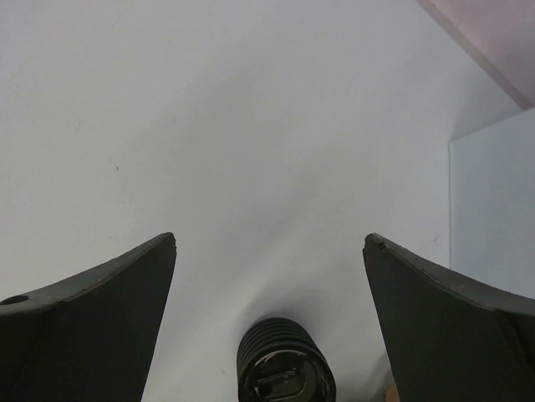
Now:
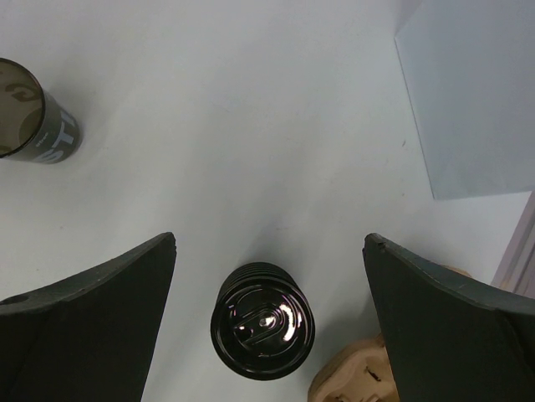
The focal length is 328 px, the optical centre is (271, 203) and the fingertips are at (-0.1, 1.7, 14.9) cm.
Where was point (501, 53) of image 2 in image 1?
out of view
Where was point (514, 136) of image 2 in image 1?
out of view
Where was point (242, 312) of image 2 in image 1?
[265, 370]
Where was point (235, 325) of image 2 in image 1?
[257, 380]
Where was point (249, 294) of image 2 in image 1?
[273, 356]
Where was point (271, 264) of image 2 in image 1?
[287, 320]
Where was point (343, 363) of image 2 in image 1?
out of view
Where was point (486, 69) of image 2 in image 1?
out of view
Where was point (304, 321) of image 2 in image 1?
[325, 381]
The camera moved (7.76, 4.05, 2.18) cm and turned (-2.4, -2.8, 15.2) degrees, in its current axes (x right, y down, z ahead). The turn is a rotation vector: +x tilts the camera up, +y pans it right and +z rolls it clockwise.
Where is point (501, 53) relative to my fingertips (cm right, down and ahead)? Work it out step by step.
Same point in image 1: out of view, so can't triangulate
Depth by eye ≈ 26.1 cm
Right of the camera ≈ 18.6 cm
Down from the camera ≈ -12.1 cm
From the fingertips = (right, down, depth) - fingertips = (18.6, -12.1, 26.1) - (-0.1, 1.7, 14.9) = (18.7, -13.8, 11.2) cm
Would closing now pinch that exact spot? no
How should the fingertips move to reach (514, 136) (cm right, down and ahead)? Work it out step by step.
Same point in image 1: out of view, so can't triangulate
Depth by eye ≈ 26.3 cm
Right of the camera ≈ 19.8 cm
Down from the camera ≈ -5.5 cm
From the fingertips = (right, down, depth) - fingertips = (19.8, -5.5, 26.3) - (-0.1, 1.7, 14.9) = (19.9, -7.2, 11.4) cm
Would closing now pinch that exact spot? no
